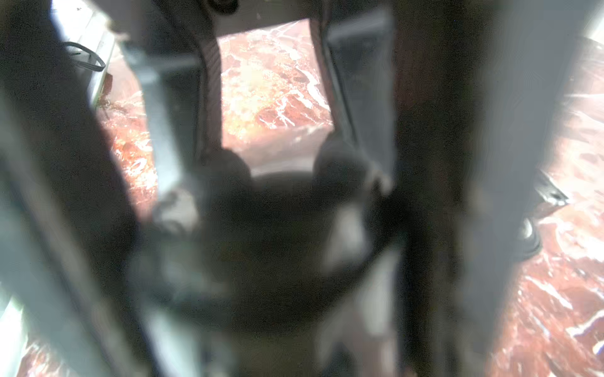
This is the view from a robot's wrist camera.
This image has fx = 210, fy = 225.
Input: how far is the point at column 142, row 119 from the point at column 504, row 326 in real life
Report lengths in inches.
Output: About 12.3 inches
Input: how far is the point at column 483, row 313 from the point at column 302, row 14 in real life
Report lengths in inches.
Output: About 2.9 inches
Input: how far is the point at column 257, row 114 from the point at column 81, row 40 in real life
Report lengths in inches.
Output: About 12.8 inches
